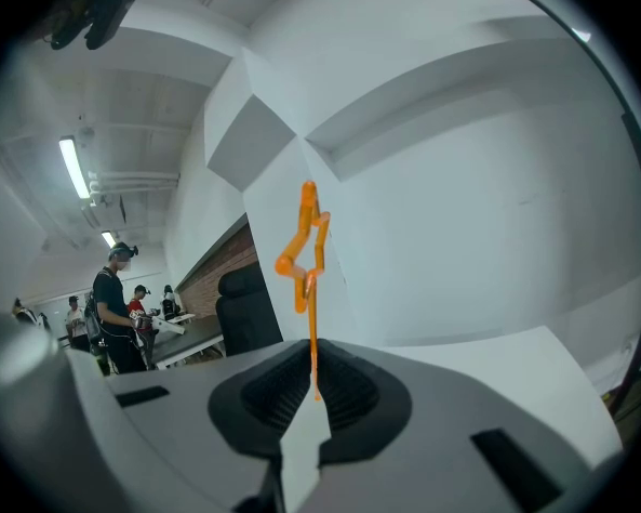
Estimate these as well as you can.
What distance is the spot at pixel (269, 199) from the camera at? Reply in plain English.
From where the picture was taken, the spot at pixel (269, 199) is about 607 mm away.
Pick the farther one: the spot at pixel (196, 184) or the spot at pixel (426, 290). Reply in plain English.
Comparing how far the spot at pixel (196, 184) and the spot at pixel (426, 290) are from the camera, the farther is the spot at pixel (196, 184).
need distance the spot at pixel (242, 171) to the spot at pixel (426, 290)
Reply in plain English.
The spot at pixel (242, 171) and the spot at pixel (426, 290) sit about 852 mm from each other.
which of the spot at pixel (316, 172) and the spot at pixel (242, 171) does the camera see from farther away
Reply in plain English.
As for the spot at pixel (316, 172) and the spot at pixel (242, 171), the farther away is the spot at pixel (242, 171).
